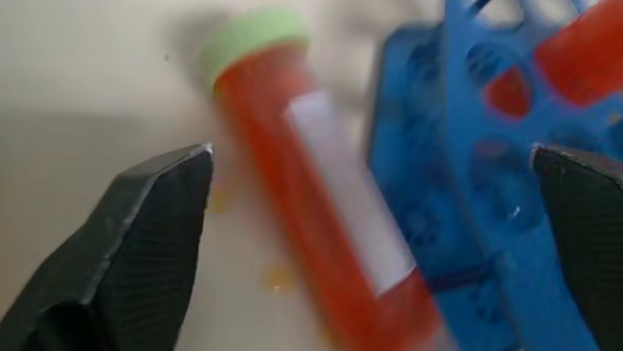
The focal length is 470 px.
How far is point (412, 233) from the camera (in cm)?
14.6
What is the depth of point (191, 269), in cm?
8.7
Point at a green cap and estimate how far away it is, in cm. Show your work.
Position in the image: (265, 28)
Edge pixels: (199, 65), (299, 18)
Span in the image = √((299 − 199)² + (65 − 18)²) = 110 px
Actual span ≈ 3.7 cm
Depth = focal length × actual span ÷ span in the image = 470 × 3.7 ÷ 110 = 15.8 cm
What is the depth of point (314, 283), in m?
0.134
